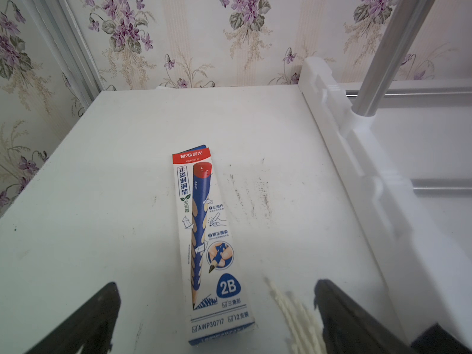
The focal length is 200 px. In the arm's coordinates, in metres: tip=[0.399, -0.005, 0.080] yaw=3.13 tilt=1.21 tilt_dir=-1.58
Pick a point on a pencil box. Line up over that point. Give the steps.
Pencil box: pixel (217, 307)
Going straight down, the gripper lands at: (222, 316)
Error right in the picture ≈ -0.003 m
Error up in the picture ≈ 0.006 m
Picture right, in the arm's axes = (cos(yaw), sin(yaw)) = (cos(3.13), sin(3.13)) = (-1.000, 0.012)
Picture up, in the arm's axes = (-sin(yaw), cos(yaw)) = (-0.012, -1.000)
Move = error right × picture right + error up × picture up = -0.003 × (-1.000, 0.012) + 0.006 × (-0.012, -1.000) = (0.003, -0.006) m
Target = tip + move = (0.399, -0.005) + (0.003, -0.006) = (0.402, -0.011) m
Length of the move = √(0.003² + (-0.006)²) = 0.007 m
Lined up before moving (within 0.02 m)? 0.007 < 0.02, so yes
